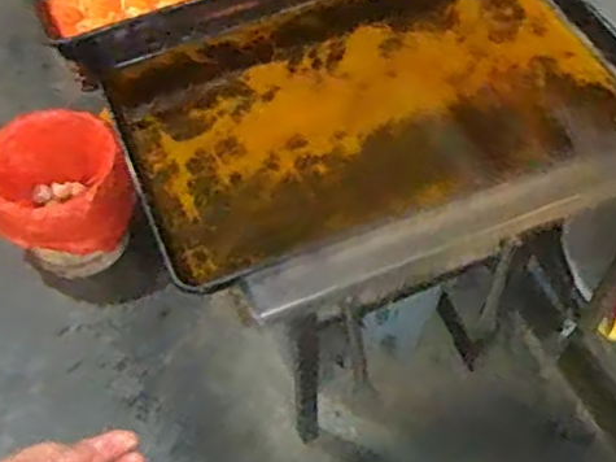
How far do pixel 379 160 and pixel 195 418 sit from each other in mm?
784

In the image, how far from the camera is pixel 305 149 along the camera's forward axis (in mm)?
931

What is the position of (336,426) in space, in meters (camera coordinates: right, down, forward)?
(0.048, 0.353, 1.478)

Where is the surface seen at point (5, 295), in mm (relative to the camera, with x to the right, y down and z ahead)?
(-654, 139, 1677)

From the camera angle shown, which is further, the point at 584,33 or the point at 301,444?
the point at 301,444

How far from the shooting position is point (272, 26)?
3.369ft

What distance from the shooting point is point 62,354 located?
1575 mm

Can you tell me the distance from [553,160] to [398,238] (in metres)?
0.210

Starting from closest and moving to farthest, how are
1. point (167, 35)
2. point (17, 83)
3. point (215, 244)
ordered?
1. point (215, 244)
2. point (167, 35)
3. point (17, 83)

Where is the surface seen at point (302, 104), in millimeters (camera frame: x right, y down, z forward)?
(-8, -157, 978)

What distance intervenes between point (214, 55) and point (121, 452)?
613 millimetres

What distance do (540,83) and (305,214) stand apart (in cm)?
34.1

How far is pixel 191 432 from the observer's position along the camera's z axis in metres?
1.500

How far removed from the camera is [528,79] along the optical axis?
0.995 metres

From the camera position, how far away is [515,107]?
97.4cm

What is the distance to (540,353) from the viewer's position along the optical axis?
1477 millimetres

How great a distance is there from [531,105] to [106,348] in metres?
0.960

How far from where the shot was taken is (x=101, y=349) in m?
1.552

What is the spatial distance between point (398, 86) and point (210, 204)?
0.972 feet

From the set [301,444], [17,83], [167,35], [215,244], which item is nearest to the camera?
[215,244]

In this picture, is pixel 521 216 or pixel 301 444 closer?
pixel 521 216

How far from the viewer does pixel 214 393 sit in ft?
5.044

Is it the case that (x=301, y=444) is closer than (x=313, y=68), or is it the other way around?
(x=313, y=68)
